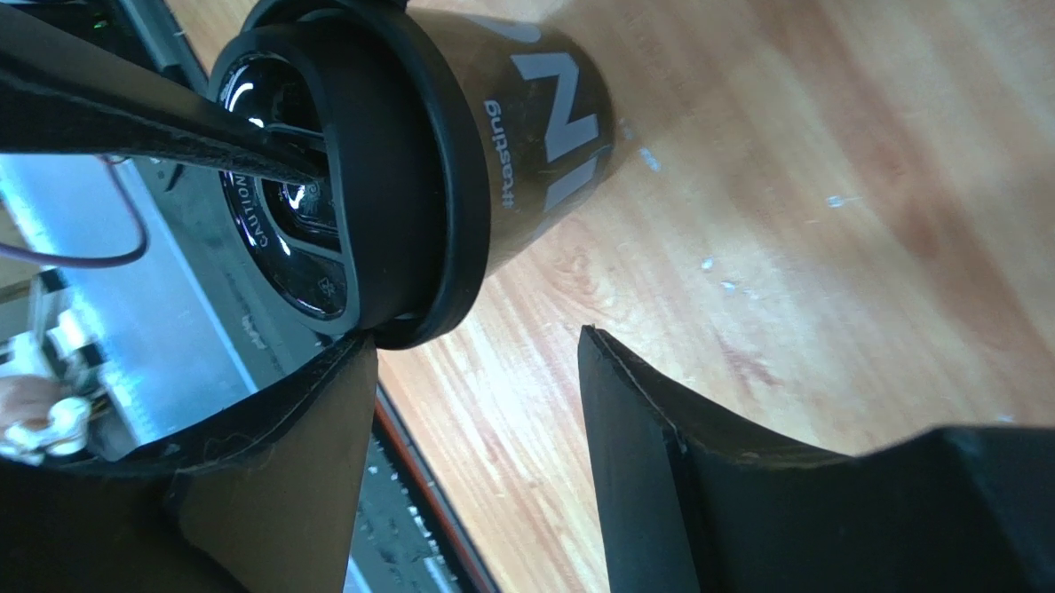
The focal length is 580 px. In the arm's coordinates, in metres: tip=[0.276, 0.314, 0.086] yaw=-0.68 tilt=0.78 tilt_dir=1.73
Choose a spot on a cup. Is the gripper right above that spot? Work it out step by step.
Cup: pixel (505, 127)
Spot straight below the gripper: (608, 251)
Gap right in the picture ≈ 0.007 m, after correcting for the viewing angle (in raw pixels, the point is left of the landing spot)
Gap up in the picture ≈ 0.055 m
Picture right, in the arm's axes = (cos(yaw), sin(yaw)) = (cos(-0.68), sin(-0.68)) = (0.778, -0.629)
Picture up, in the arm's axes = (-sin(yaw), cos(yaw)) = (0.629, 0.778)
Move = gap right * picture right + gap up * picture up = 0.007 * (0.778, -0.629) + 0.055 * (0.629, 0.778) = (0.040, 0.038) m
Target = tip + move = (0.276, 0.314) + (0.040, 0.038) = (0.316, 0.352) m
Distance to move = sqrt(0.040^2 + 0.038^2) = 0.055 m
Lined up (within 0.02 m)? 0.055 >= 0.02, so no
